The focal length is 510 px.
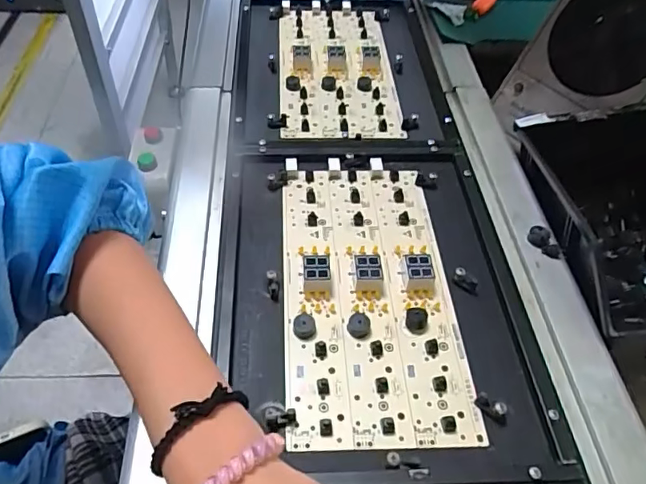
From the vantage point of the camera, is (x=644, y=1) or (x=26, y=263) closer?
(x=26, y=263)

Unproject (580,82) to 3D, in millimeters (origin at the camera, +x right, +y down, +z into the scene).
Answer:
(285, -177, 572)

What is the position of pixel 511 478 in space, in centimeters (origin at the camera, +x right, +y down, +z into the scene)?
(11.5, 14.4, 32.1)

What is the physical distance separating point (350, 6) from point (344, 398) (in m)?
0.539

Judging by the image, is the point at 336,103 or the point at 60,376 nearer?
the point at 336,103

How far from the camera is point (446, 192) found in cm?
47.9

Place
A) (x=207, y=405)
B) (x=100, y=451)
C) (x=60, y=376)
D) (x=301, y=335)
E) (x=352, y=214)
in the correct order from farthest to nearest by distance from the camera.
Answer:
(x=60, y=376) > (x=100, y=451) > (x=352, y=214) > (x=301, y=335) > (x=207, y=405)

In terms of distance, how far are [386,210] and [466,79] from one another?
0.714ft

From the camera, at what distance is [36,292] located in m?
0.311

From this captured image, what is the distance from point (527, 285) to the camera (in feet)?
1.377

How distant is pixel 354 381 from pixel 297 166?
21.8 centimetres

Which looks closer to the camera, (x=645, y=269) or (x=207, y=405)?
(x=207, y=405)

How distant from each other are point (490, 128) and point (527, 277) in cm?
19.5

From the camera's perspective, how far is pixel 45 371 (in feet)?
3.723

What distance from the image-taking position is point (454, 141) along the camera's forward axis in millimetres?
512

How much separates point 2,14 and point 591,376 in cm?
258.9

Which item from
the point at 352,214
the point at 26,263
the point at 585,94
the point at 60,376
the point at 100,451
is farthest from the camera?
the point at 60,376

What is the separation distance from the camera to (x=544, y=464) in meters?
0.327

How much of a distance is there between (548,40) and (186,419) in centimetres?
55.0

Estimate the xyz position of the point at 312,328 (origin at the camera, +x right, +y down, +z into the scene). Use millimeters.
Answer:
(-8, 64, 379)

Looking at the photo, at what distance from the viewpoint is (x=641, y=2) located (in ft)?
1.704

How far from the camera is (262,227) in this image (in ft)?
1.427

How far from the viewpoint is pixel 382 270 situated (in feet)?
1.330
